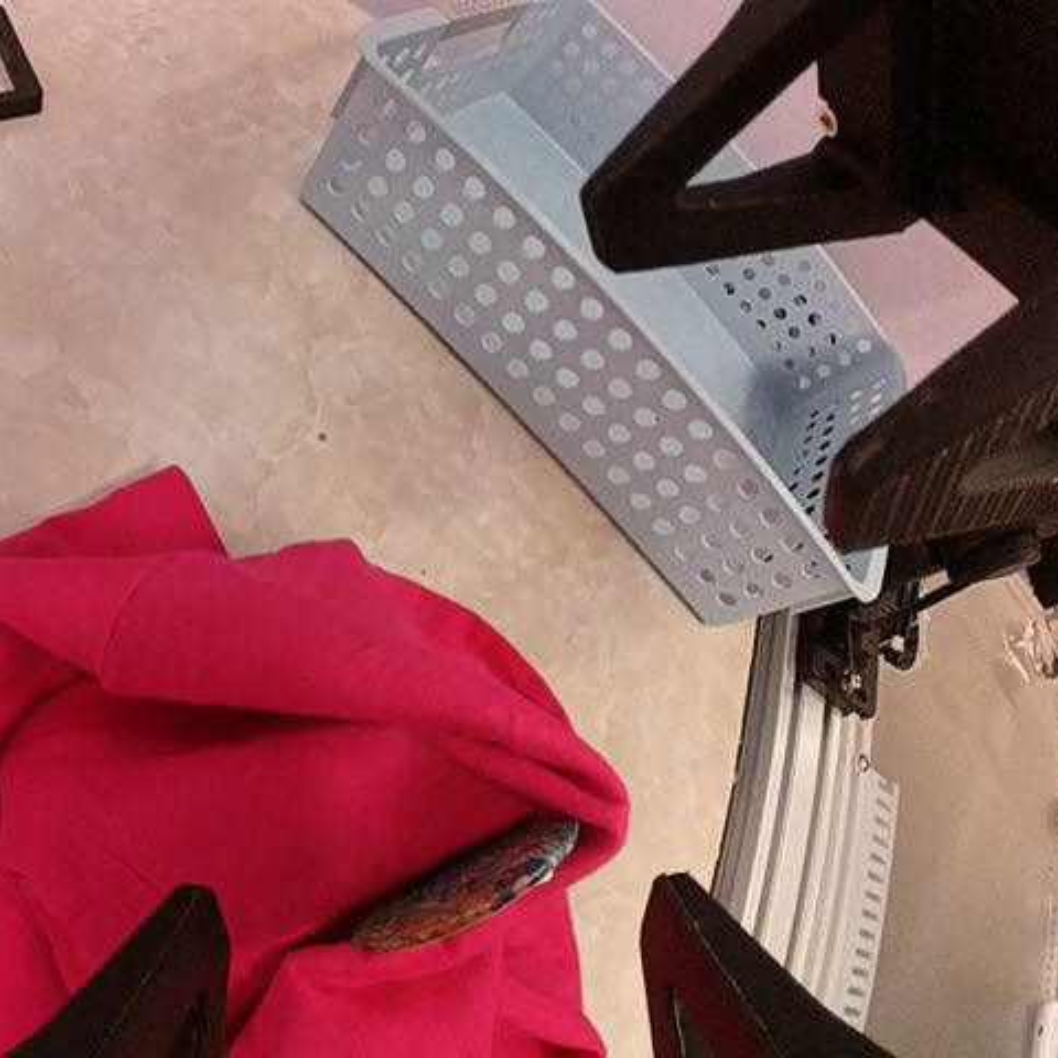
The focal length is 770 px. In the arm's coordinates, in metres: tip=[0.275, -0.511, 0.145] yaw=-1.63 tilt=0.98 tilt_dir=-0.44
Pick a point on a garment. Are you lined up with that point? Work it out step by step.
Garment: pixel (292, 794)
Where the gripper would land if lowered vertically: (317, 906)
Offset right in the picture ≈ -0.005 m
Offset up in the picture ≈ 0.020 m
Picture right, in the arm's axes = (cos(yaw), sin(yaw)) = (cos(-1.63), sin(-1.63)) = (-0.059, -0.998)
Picture up, in the arm's axes = (-sin(yaw), cos(yaw)) = (0.998, -0.059)
Move = offset right × picture right + offset up × picture up = -0.005 × (-0.059, -0.998) + 0.020 × (0.998, -0.059) = (0.020, 0.004) m
Target = tip + move = (0.275, -0.511) + (0.020, 0.004) = (0.295, -0.507) m
Distance to move = √(0.020² + 0.004²) = 0.02040 m
Lined up (within 0.02 m)? 0.02040 ≥ 0.02, so no
